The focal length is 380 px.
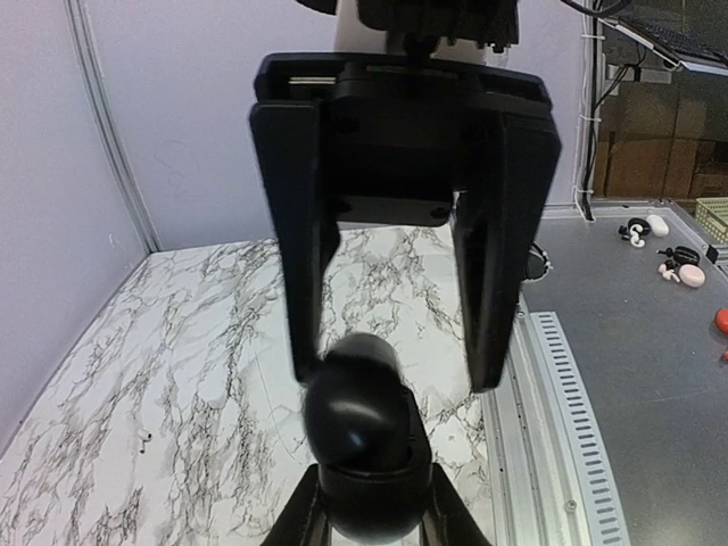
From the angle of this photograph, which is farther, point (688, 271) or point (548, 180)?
point (688, 271)

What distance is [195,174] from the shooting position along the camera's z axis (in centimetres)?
78.0

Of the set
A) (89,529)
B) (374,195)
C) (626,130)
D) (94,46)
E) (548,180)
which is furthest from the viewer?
(626,130)

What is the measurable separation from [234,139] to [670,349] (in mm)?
849

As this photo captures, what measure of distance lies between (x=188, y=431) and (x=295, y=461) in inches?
5.94

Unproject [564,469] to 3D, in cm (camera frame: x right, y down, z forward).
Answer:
(19.1, 18.5, 31.4)

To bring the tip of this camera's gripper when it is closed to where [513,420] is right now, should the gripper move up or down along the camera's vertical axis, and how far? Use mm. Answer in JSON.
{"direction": "down", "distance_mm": 96}

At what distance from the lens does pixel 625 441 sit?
1.056ft

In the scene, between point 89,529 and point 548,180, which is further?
point 89,529

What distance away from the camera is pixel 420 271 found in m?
0.613

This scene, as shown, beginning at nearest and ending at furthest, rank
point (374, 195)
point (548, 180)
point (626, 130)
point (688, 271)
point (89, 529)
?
point (548, 180), point (374, 195), point (89, 529), point (688, 271), point (626, 130)

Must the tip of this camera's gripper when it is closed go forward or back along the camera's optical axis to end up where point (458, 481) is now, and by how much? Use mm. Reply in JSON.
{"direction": "forward", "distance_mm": 234}

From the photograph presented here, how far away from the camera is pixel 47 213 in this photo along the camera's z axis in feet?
1.822

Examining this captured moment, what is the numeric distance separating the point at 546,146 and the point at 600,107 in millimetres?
694

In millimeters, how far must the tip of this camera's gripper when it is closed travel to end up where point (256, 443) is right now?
352

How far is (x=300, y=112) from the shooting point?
0.316ft

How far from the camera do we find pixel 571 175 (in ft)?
2.304

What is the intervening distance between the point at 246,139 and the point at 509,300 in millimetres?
752

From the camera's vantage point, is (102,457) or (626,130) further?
(626,130)

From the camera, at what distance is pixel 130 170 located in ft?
2.545

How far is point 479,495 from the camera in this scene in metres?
0.312

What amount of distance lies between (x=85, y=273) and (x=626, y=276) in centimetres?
102.9

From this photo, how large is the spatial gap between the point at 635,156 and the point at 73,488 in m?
3.083

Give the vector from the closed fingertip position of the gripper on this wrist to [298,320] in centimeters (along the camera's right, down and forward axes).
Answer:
(-2.0, -4.3, 0.6)

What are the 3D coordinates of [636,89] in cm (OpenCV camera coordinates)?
(172.7, -124.5, 187.3)

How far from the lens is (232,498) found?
13.26 inches

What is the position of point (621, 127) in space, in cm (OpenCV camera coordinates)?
(167.2, -101.8, 205.0)
